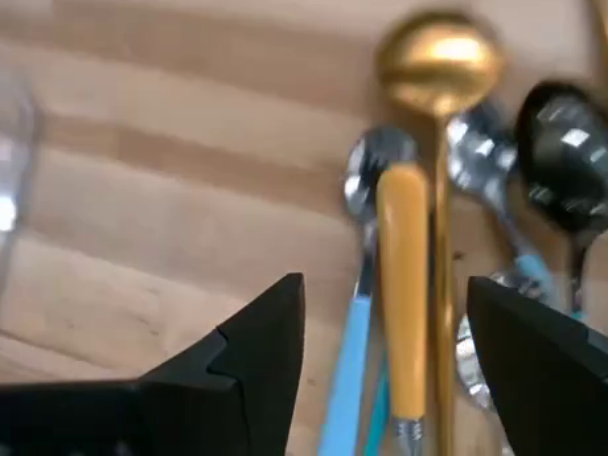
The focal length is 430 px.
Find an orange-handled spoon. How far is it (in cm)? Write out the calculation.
Pixel: (398, 245)
Edge pixels: (402, 163), (402, 419)
Apparent size = 419 - 163 = 256 px
Actual size ~ 10.2 cm
Depth = focal length * actual size / apparent size = 430 * 10.2 / 256 = 17.1 cm
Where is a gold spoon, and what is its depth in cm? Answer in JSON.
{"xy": [439, 60], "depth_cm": 16.9}
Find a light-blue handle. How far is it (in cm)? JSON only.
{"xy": [352, 364], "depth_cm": 17.5}
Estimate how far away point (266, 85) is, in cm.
18.7
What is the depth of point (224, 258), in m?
0.188
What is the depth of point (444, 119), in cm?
17.4
